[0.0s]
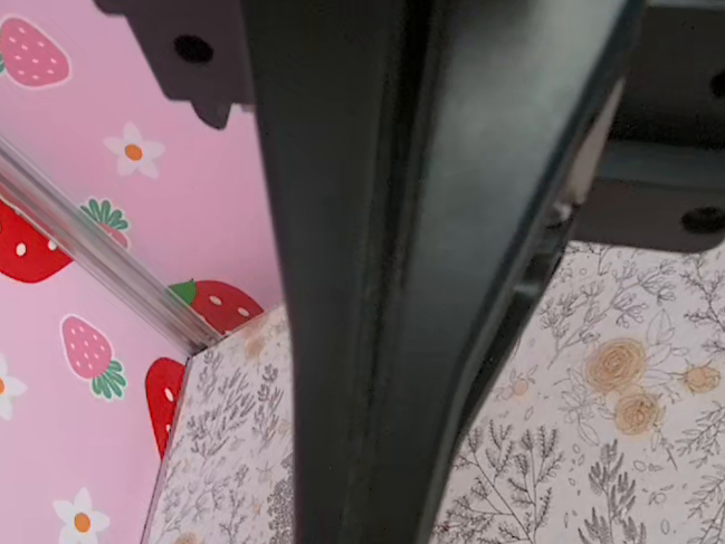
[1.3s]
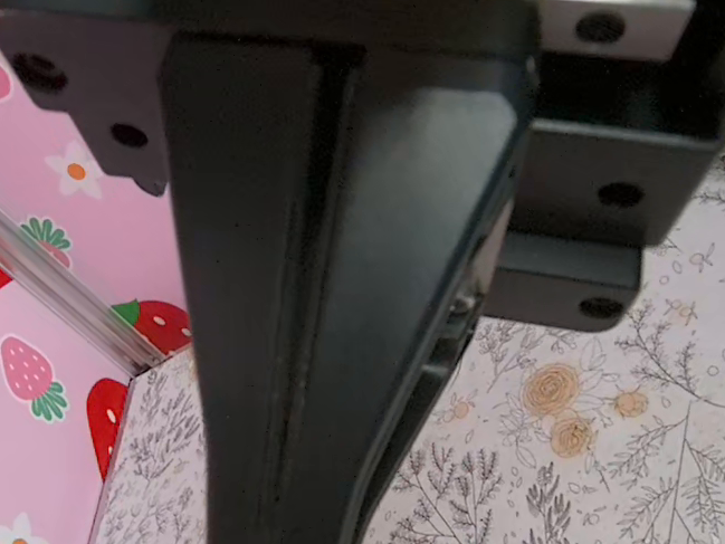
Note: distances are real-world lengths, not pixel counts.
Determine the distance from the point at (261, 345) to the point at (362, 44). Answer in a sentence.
The Euclidean distance from the point at (261, 345) to the point at (362, 44) measures 0.036 m.
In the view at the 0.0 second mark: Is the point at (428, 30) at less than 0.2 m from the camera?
Yes.
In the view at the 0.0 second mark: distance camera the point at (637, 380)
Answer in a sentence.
Along the camera's viewing axis, the point at (637, 380) is 0.476 m out.
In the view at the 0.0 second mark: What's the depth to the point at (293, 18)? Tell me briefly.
The point at (293, 18) sits 0.087 m from the camera.
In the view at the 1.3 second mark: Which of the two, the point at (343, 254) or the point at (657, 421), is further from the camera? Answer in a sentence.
Depth comparison of the point at (343, 254) and the point at (657, 421): the farther is the point at (657, 421).
